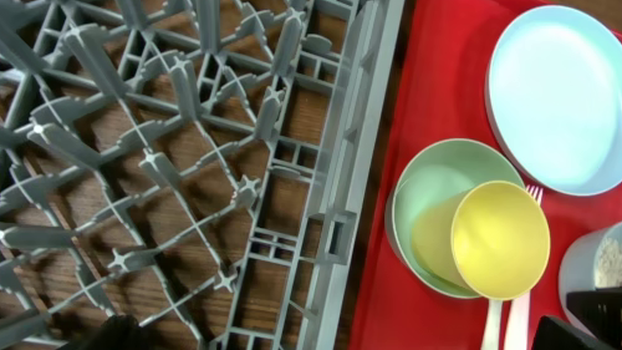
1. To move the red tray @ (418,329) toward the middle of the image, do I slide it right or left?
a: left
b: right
a: left
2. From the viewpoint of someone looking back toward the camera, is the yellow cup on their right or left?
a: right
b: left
b: left
